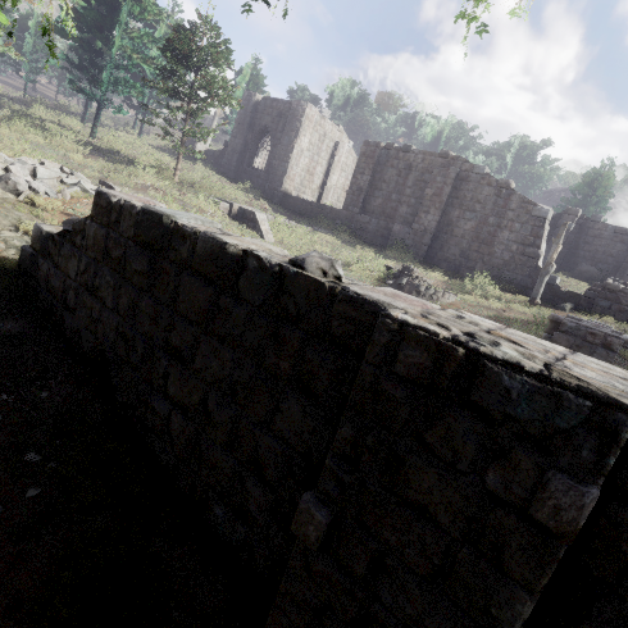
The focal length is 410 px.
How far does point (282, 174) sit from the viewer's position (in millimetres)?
28027

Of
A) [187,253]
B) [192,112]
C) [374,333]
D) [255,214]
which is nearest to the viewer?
[374,333]

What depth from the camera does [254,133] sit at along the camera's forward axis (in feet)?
96.9

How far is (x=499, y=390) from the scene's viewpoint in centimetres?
216

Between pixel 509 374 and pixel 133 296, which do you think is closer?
pixel 509 374

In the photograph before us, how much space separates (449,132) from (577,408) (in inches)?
2655

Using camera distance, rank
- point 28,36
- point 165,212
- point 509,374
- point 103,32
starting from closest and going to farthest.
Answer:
point 509,374 < point 165,212 < point 103,32 < point 28,36

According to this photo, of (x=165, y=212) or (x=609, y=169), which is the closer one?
(x=165, y=212)

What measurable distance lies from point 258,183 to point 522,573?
29802mm

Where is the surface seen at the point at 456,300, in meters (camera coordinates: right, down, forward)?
(5.76, -0.55, 17.00)

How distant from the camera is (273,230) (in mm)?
17831

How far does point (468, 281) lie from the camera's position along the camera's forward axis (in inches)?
777

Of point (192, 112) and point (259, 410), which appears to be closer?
point (259, 410)

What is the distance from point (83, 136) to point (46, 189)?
17415 mm

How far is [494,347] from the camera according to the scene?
2303 mm

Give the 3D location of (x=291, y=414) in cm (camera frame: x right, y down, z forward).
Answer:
(-19, 84, 340)

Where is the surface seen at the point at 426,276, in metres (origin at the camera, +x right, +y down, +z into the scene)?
(5.37, -1.83, 20.16)

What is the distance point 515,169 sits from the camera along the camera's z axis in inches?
2337

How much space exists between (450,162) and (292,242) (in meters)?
10.9

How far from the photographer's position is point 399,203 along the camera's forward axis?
79.8 feet

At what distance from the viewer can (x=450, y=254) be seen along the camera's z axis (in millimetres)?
22634

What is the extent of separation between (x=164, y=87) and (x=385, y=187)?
1312 centimetres

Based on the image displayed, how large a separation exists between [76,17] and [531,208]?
26.9 meters
